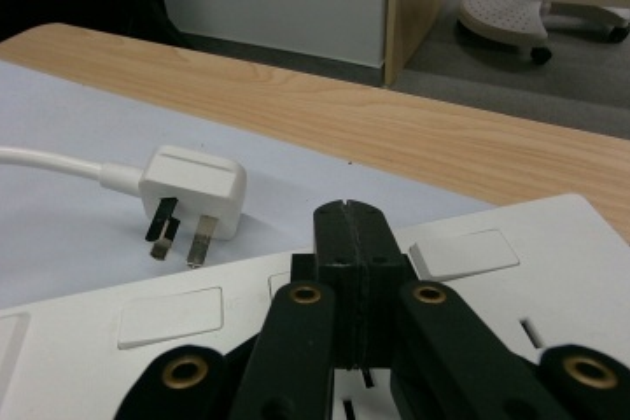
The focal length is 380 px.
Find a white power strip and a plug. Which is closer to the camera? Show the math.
White power strip: at (46, 359), depth ≈ 10.4 cm
Plug: at (193, 181), depth ≈ 13.2 cm
Compare the depths: 10.4 < 13.2
Closer: white power strip
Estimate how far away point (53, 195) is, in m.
0.187
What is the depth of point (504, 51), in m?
1.435
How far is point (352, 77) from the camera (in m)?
1.351
